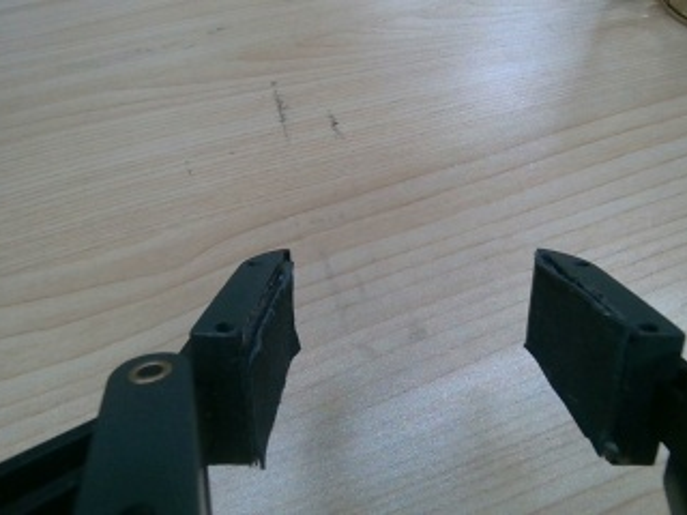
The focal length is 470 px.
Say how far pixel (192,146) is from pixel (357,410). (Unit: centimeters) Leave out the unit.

13.1

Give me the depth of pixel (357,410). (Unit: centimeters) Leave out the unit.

13.4

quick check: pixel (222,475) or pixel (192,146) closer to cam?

pixel (222,475)

